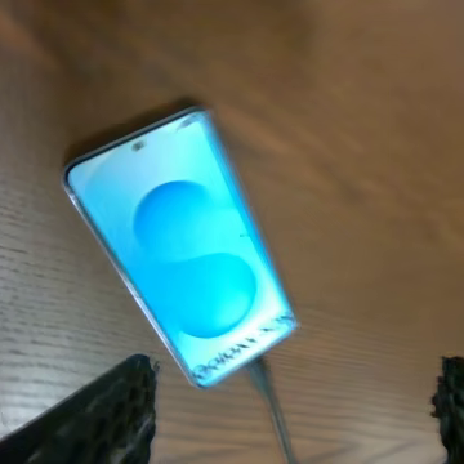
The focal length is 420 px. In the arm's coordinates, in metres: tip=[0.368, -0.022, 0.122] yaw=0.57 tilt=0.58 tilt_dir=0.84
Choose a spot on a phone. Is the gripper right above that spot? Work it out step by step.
Phone: pixel (155, 192)
Going straight down, the gripper lands at: (146, 230)
Offset right in the image ≈ 0.006 m
Offset up in the image ≈ 0.018 m
Image right, in the arm's axes = (cos(yaw), sin(yaw)) = (cos(0.57), sin(0.57)) = (0.842, 0.540)
Image up, in the arm's axes = (-sin(yaw), cos(yaw)) = (-0.540, 0.842)
Move = offset right · image right + offset up · image up = 0.006 · (0.842, 0.540) + 0.018 · (-0.540, 0.842) = (-0.005, 0.018) m
Goal = tip + move = (0.368, -0.022) + (-0.005, 0.018) = (0.363, -0.004) m
Length of the move = √((-0.005)² + 0.018²) = 0.019 m
Lined up (within 0.02 m)? 0.019 < 0.02, so yes
